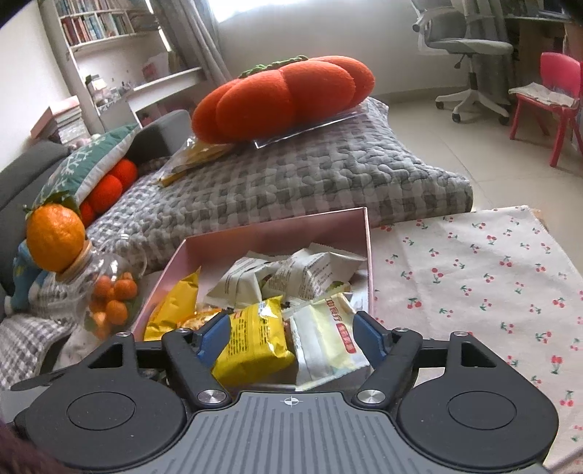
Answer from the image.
sensor-to-surface at (402, 37) distance ... 1.38 m
deeper object, the surface at (176, 115) vs the surface at (151, 275) ... the surface at (176, 115)
the surface at (436, 158) minus the surface at (442, 255) depth ... 0.76 m
range to the surface at (379, 77) ... 1.64 m
depth of the surface at (313, 305) ... 0.21 m
the surface at (379, 77) to the surface at (442, 255) dist ... 1.95 m
